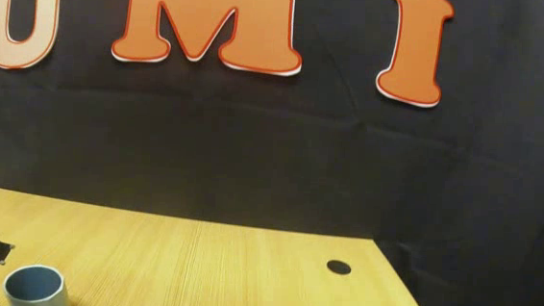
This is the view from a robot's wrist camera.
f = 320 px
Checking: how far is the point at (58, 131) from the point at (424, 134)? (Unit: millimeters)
Approx. 784 mm
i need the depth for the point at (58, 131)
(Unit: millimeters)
Approx. 590 mm
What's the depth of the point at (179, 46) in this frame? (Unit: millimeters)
Approx. 541 mm
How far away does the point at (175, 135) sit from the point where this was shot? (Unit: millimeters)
Approx. 603 mm
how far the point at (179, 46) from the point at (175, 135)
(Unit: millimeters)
Approx. 198 mm
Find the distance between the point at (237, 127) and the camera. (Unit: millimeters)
Approx. 600 mm
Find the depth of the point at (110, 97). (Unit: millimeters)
Approx. 571 mm
